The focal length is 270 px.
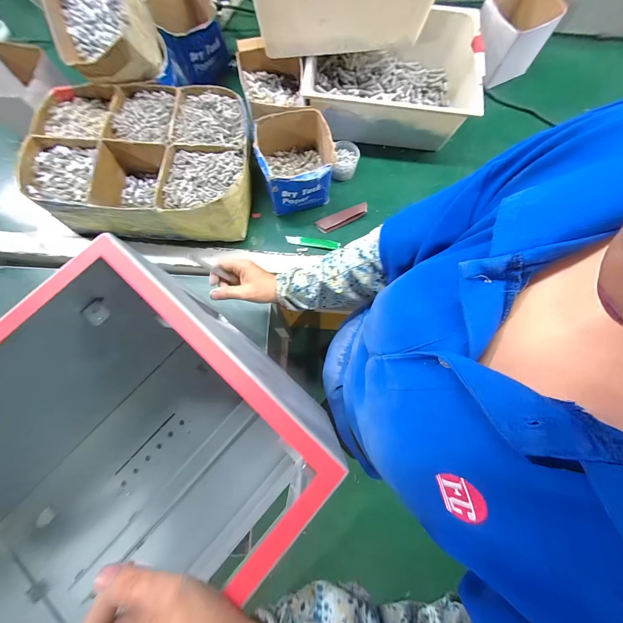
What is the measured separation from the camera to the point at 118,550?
17.48 inches

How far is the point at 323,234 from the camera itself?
1.921 ft

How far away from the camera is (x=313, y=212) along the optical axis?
1.967ft

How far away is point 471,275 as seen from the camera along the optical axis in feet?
0.582

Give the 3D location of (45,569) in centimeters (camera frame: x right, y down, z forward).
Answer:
(-44.9, 43.5, 45.3)

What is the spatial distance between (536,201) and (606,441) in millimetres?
130

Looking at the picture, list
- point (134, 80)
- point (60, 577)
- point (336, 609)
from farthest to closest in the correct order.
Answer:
point (134, 80) → point (60, 577) → point (336, 609)

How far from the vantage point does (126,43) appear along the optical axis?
473 millimetres

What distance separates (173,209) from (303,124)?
30.5 centimetres

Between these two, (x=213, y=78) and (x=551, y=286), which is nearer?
(x=551, y=286)

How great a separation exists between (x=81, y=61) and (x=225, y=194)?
0.362 meters

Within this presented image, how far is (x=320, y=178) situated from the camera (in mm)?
507

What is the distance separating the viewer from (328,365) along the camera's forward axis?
1.572 ft

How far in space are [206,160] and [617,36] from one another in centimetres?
110.0

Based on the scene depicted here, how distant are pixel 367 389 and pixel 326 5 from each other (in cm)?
62.7

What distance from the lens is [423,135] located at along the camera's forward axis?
1.996 ft

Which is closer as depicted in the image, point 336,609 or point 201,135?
point 336,609

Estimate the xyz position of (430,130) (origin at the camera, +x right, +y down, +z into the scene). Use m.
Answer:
(0.261, -0.397, 0.589)

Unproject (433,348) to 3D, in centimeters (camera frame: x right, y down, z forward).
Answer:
(9.4, 2.8, 20.6)

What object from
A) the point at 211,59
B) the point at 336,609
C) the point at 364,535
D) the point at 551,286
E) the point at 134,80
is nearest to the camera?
the point at 551,286

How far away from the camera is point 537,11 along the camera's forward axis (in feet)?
2.049

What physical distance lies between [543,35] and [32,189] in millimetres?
1096
